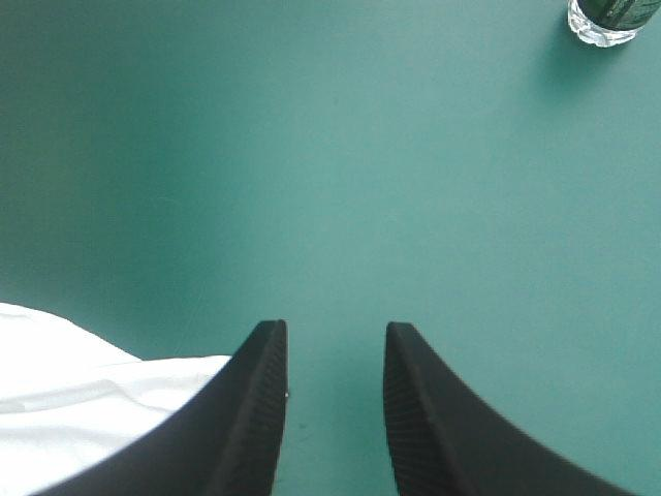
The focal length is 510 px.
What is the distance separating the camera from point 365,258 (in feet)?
1.250

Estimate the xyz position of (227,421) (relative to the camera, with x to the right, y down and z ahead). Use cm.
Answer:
(-1.5, 3.0, 7.7)

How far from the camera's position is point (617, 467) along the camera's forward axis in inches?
13.11

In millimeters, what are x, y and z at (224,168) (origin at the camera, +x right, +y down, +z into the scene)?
(-84, -44, 408)

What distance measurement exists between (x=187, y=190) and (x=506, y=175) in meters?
0.249

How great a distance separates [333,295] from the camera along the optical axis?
1.230 feet

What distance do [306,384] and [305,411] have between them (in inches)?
0.69

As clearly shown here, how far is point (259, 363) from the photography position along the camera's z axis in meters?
0.096

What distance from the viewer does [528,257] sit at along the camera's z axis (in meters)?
0.374

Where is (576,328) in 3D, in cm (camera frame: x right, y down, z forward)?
(17.2, 7.2, 35.8)

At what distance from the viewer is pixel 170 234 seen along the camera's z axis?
39.5 centimetres

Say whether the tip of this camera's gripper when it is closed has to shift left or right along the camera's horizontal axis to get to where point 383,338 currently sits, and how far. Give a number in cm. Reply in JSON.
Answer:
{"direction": "right", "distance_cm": 3.7}

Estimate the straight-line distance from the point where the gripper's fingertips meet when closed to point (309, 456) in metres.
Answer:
0.255

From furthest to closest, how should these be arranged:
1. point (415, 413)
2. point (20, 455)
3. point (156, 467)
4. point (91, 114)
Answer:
1. point (91, 114)
2. point (20, 455)
3. point (415, 413)
4. point (156, 467)

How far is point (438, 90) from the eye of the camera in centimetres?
41.7

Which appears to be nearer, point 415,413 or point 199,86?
point 415,413

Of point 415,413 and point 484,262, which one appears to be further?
point 484,262

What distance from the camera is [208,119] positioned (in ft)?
1.384

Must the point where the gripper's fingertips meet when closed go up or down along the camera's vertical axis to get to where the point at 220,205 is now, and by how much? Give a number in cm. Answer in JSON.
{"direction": "up", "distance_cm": 4.7}

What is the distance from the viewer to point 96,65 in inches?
17.42

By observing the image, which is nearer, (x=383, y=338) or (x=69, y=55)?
(x=383, y=338)

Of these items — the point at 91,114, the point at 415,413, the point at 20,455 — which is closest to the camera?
the point at 415,413

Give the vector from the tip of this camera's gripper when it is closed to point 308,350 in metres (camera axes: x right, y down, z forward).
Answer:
(-0.017, 0.058, 0.242)

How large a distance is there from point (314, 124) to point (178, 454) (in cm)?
36.5

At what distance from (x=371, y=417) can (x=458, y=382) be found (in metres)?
0.281

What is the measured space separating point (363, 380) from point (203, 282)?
137 mm

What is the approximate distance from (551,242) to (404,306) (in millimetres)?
118
